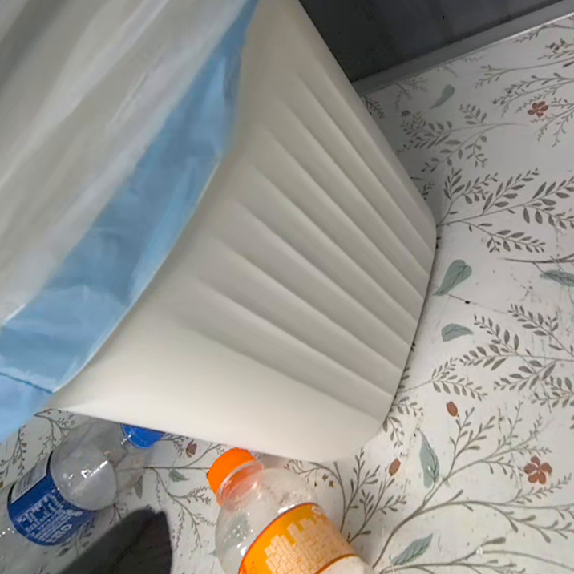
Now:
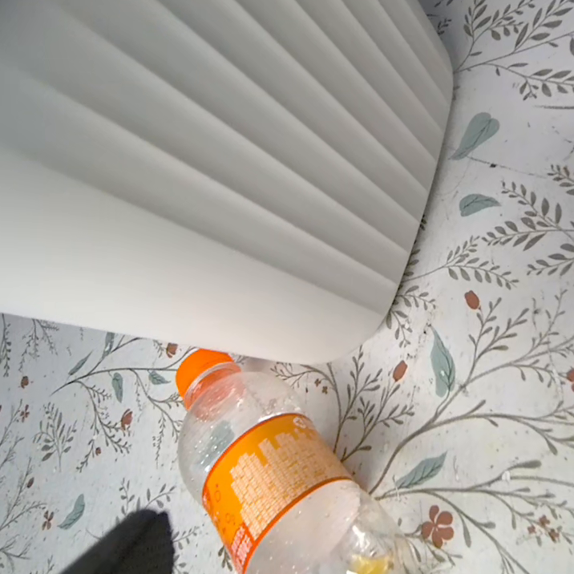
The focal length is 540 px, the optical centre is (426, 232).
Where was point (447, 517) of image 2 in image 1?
out of view
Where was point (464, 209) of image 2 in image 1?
[445, 336]
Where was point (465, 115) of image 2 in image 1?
[445, 261]
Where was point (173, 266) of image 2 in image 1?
[254, 390]
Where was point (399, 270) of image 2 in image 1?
[394, 384]
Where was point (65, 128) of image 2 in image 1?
[213, 309]
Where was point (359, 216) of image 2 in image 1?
[370, 346]
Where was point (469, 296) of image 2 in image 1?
[449, 405]
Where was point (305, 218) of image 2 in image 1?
[335, 351]
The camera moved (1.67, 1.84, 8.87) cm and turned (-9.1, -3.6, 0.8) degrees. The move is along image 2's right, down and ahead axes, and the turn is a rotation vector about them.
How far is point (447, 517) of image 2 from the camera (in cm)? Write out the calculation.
Match in image 1: out of view, so can't triangulate
Depth by eye ≈ 23.7 cm
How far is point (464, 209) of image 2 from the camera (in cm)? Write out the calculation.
Match in image 1: (445, 336)
Lens distortion: small, but non-square pixels can throw off triangulation
Depth by eye ≈ 28.4 cm
